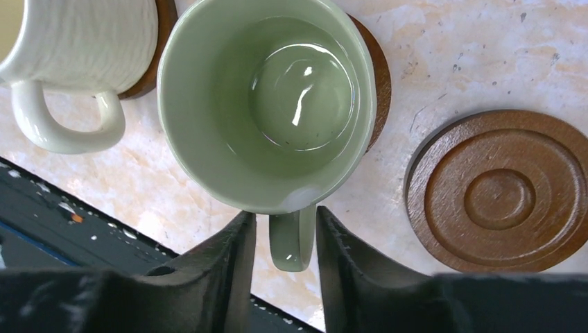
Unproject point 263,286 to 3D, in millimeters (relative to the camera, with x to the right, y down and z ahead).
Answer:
(-25, 99, 249)

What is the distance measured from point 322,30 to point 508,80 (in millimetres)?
122

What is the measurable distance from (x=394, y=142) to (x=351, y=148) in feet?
0.32

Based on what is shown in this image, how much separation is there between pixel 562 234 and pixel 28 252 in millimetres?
439

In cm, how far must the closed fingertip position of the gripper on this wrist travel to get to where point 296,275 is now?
11.2

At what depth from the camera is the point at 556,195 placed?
0.18m

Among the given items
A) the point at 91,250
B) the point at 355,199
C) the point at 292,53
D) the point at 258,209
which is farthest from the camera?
the point at 91,250

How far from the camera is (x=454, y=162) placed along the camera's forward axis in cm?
18.6

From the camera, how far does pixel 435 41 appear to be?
0.587ft

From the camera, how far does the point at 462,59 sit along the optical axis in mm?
178

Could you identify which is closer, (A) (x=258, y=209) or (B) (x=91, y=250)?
(A) (x=258, y=209)

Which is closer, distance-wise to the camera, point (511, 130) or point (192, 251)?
point (192, 251)

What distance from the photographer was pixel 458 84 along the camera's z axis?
0.18 meters

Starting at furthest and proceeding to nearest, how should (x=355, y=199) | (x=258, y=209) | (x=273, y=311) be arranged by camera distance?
1. (x=273, y=311)
2. (x=355, y=199)
3. (x=258, y=209)

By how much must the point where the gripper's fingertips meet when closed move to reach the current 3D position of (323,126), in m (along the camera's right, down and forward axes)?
(0.022, -0.046, 0.037)

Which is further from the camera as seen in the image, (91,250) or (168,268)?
(91,250)

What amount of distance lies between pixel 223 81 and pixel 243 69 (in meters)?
0.02

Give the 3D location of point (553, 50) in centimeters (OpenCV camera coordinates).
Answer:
(14.7, -6.7, 16.8)

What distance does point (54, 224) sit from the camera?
0.28m

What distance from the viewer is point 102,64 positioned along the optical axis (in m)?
0.17

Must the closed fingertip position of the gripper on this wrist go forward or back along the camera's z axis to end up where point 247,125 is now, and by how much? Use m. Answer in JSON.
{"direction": "forward", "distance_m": 0.027}

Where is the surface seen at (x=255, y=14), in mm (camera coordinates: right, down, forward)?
(-16, -65, 125)

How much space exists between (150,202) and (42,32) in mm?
149

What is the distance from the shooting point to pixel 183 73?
125 millimetres

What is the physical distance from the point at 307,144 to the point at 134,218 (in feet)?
0.57

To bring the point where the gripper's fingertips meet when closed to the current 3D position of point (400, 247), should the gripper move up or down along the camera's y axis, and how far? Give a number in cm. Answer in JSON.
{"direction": "down", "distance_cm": 3.6}

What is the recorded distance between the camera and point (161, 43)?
20.2cm
